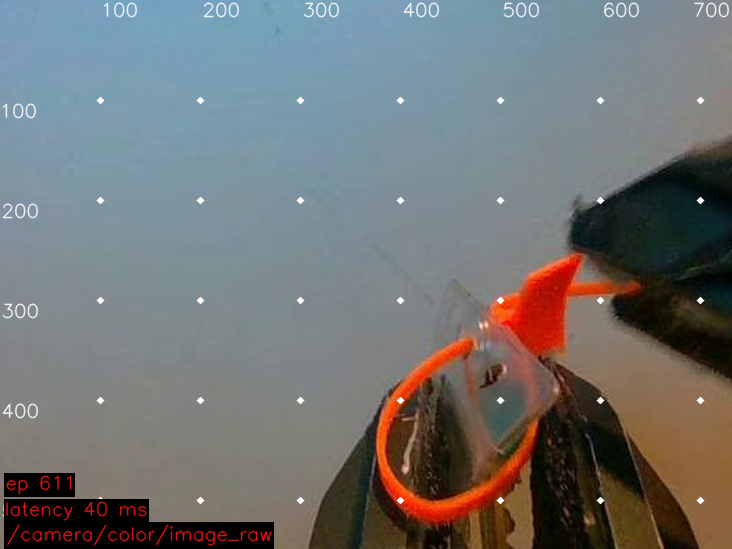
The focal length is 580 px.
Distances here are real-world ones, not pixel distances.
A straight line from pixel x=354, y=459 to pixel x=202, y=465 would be 6.2 inches long.
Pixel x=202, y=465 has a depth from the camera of 8.6 inches.
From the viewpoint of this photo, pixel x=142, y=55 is 7.0 inches away.
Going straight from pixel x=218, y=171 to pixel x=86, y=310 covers 2.5 inches.
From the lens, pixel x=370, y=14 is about 7.4 inches away.
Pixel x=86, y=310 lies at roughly 7.7 inches from the camera.
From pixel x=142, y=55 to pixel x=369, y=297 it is 4.3 inches.
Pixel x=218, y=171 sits 7.6 inches from the camera.
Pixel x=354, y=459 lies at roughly 3.2 inches from the camera.
